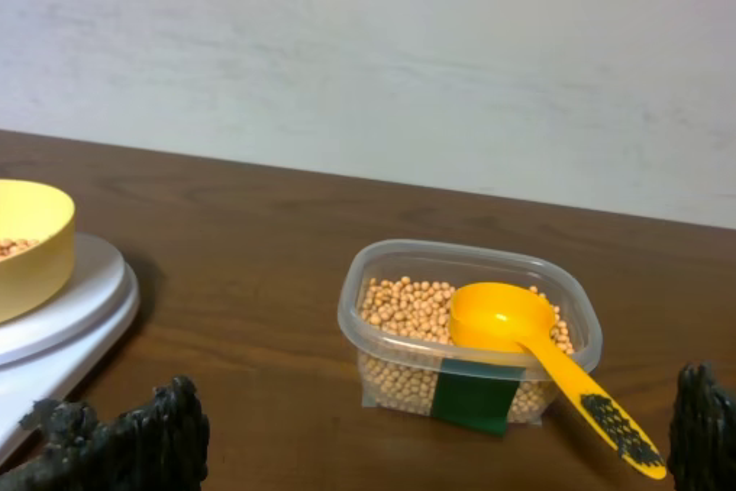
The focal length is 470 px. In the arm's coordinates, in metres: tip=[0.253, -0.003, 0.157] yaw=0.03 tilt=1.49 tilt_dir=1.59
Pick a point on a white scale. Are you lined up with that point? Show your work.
White scale: pixel (35, 354)
Going straight down, the gripper lands: below the image
Gap right in the image ≈ -0.214 m
Gap up in the image ≈ 0.141 m
Image right, in the arm's axes = (cos(yaw), sin(yaw)) = (cos(0.03), sin(0.03)) = (1.000, 0.030)
Image up, in the arm's axes = (-sin(yaw), cos(yaw)) = (-0.030, 1.000)
Move = gap right × image right + gap up × image up = -0.214 × (1.000, 0.030) + 0.141 × (-0.030, 1.000) = (-0.218, 0.135) m
Goal = tip + move = (0.253, -0.003) + (-0.218, 0.135) = (0.035, 0.132) m
Distance to move = √((-0.218)² + 0.135²) = 0.256 m
Lined up (within 0.02 m)? 0.256 ≥ 0.02, so no
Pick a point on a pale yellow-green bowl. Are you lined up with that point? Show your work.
Pale yellow-green bowl: pixel (19, 209)
Going straight down, the gripper lands: below the image
Gap right in the image ≈ -0.270 m
Gap up in the image ≈ 0.223 m
Image right, in the arm's axes = (cos(yaw), sin(yaw)) = (cos(0.03), sin(0.03)) = (1.000, 0.030)
Image up, in the arm's axes = (-sin(yaw), cos(yaw)) = (-0.030, 1.000)
Move = gap right × image right + gap up × image up = -0.270 × (1.000, 0.030) + 0.223 × (-0.030, 1.000) = (-0.277, 0.215) m
Goal = tip + move = (0.253, -0.003) + (-0.277, 0.215) = (-0.024, 0.212) m
Distance to move = √((-0.277)² + 0.215²) = 0.351 m
Lined up (within 0.02 m)? 0.351 ≥ 0.02, so no
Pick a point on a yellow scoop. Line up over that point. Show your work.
Yellow scoop: pixel (502, 317)
Going straight down, the gripper lands: below the image
Gap right in the image ≈ 0.054 m
Gap up in the image ≈ 0.168 m
Image right, in the arm's axes = (cos(yaw), sin(yaw)) = (cos(0.03), sin(0.03)) = (1.000, 0.030)
Image up, in the arm's axes = (-sin(yaw), cos(yaw)) = (-0.030, 1.000)
Move = gap right × image right + gap up × image up = 0.054 × (1.000, 0.030) + 0.168 × (-0.030, 1.000) = (0.049, 0.170) m
Goal = tip + move = (0.253, -0.003) + (0.049, 0.170) = (0.302, 0.167) m
Distance to move = √(0.049² + 0.170²) = 0.177 m
Lined up before the move (within 0.02 m)? 0.177 ≥ 0.02, so no
